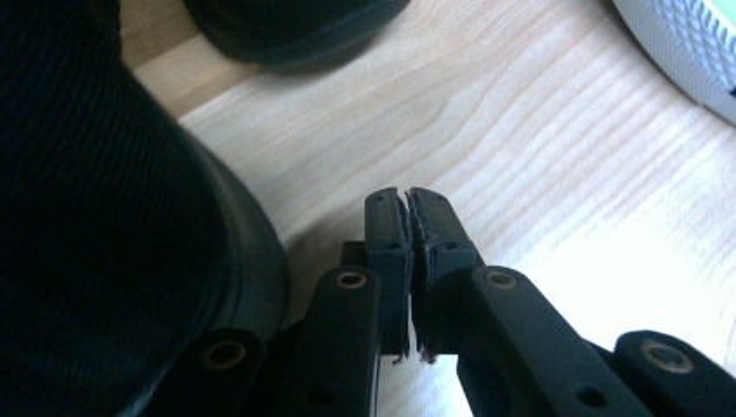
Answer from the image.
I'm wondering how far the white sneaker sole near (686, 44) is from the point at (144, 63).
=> ~20.8 cm
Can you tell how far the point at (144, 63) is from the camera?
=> ~14.7 cm
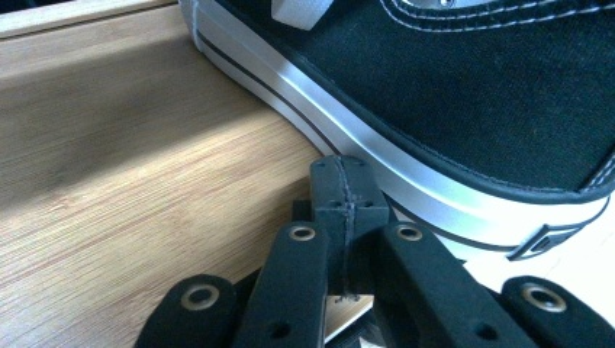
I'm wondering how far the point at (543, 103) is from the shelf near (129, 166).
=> ~13.1 cm
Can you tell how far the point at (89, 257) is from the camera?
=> ~9.6 cm
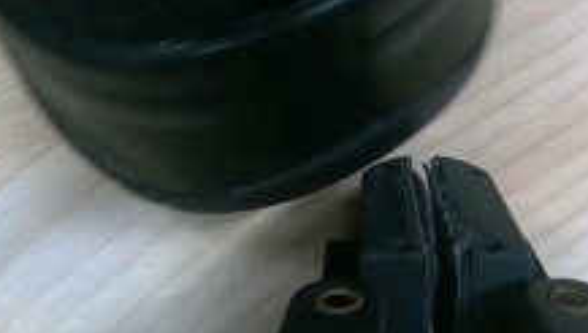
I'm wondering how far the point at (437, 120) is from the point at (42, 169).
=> ~8.2 cm
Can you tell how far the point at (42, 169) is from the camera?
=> ~12.7 cm
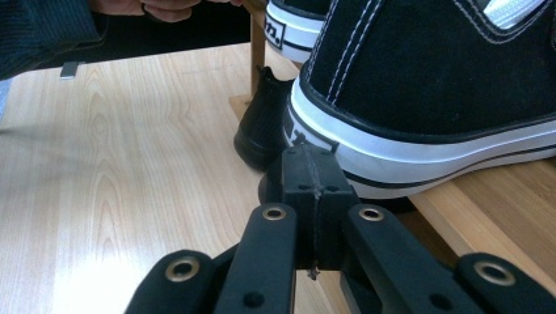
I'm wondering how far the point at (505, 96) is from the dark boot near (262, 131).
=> ~23.3 cm
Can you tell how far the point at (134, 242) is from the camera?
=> ~29.8 cm
